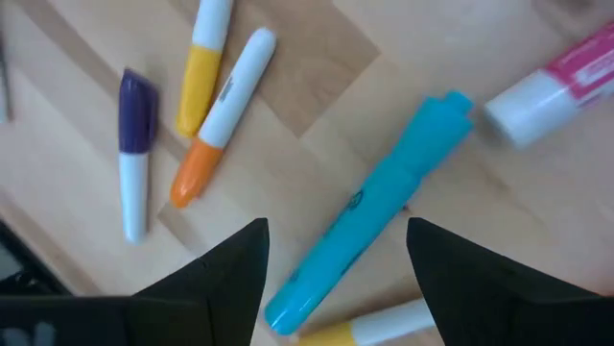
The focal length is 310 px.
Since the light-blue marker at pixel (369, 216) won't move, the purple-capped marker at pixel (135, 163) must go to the right in the image to meet it.
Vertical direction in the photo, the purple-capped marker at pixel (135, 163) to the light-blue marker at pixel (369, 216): down.
